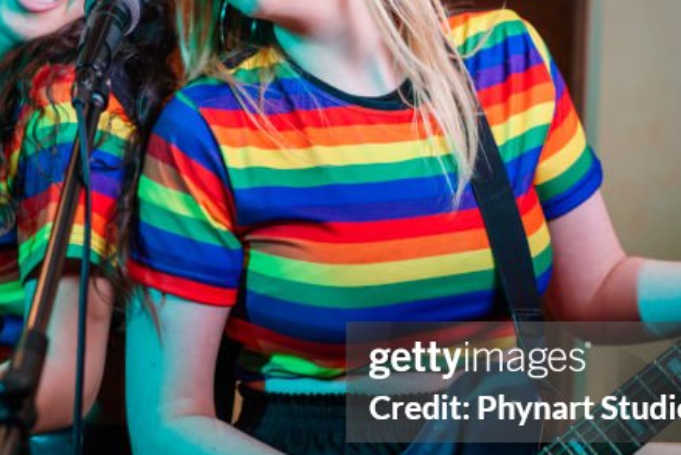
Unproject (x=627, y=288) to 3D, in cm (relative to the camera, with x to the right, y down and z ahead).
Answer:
(36, 8, 175)

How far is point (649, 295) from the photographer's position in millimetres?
1742

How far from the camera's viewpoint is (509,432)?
5.13 feet

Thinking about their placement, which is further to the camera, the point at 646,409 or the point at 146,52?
the point at 146,52

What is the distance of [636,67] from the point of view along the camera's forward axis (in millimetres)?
4476

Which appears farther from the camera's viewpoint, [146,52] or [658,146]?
[658,146]

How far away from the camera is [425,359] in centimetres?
159

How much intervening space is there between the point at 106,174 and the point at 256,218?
0.69 feet

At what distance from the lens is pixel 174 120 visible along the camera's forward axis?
160 cm

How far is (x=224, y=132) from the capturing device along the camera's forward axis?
5.15 feet

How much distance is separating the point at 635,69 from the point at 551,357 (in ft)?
9.93

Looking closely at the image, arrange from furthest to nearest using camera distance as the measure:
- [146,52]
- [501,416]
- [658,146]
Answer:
1. [658,146]
2. [146,52]
3. [501,416]

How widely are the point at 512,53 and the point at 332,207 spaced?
326 mm

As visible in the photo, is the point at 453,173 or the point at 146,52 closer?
the point at 453,173

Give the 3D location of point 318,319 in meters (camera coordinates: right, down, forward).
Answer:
(-0.03, 0.11, 1.56)

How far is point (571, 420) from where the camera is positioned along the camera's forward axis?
1649 mm

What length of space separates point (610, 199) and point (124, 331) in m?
2.99

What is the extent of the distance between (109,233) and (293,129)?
25 centimetres

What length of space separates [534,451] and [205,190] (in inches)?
18.9

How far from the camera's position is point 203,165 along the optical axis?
5.13 feet

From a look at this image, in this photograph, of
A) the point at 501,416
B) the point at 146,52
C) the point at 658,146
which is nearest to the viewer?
the point at 501,416

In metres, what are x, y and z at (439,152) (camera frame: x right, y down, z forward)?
(0.11, -0.09, 1.59)

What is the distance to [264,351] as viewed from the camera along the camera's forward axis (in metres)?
1.61
